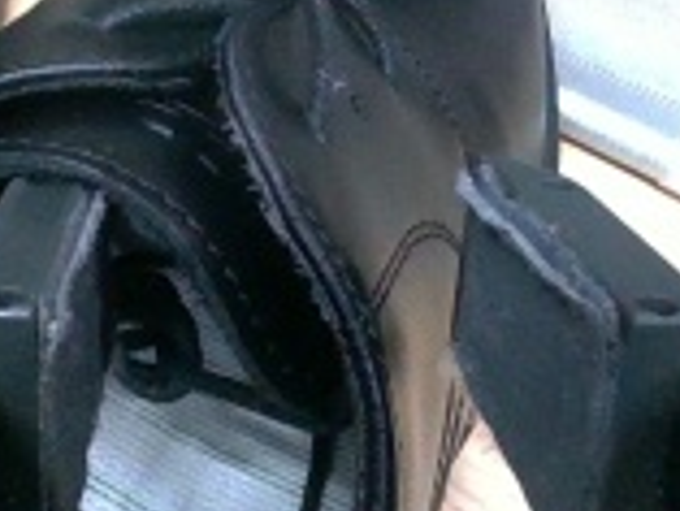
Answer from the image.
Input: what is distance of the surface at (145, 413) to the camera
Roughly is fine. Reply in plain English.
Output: Looking through the camera, the surface at (145, 413) is about 0.19 metres away.
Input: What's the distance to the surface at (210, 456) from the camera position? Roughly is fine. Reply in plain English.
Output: Looking through the camera, the surface at (210, 456) is about 0.19 metres away.
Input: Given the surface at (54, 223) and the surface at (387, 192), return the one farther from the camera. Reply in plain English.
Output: Between the surface at (387, 192) and the surface at (54, 223), the one that lies farther from the camera is the surface at (387, 192).
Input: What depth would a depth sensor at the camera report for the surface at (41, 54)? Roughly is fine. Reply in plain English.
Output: The surface at (41, 54) sits 0.10 metres from the camera.
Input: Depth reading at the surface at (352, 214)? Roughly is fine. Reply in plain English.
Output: The surface at (352, 214) is at a depth of 0.09 metres.
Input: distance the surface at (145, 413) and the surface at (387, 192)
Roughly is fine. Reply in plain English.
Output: The actual distance between the surface at (145, 413) and the surface at (387, 192) is close to 0.10 metres.
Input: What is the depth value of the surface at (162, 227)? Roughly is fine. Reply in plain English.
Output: Looking through the camera, the surface at (162, 227) is about 0.09 metres away.
